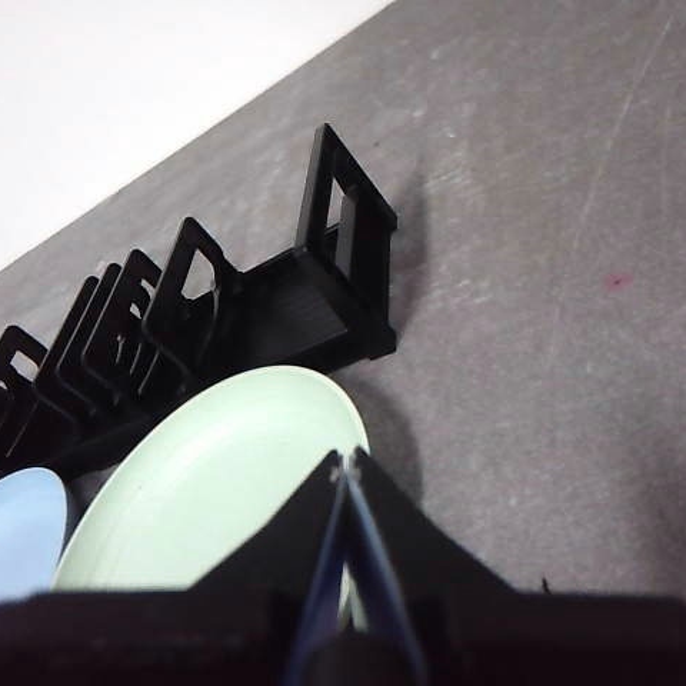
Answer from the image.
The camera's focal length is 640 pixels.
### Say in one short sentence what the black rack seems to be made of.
The black rack seems to be made of plastic.

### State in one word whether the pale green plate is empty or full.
Empty

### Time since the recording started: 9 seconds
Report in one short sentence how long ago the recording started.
The recording started 9 seconds ago.

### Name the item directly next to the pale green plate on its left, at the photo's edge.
A light blue plate

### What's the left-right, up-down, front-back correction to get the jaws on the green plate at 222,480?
left 65 mm; down 118 mm; forward 173 mm

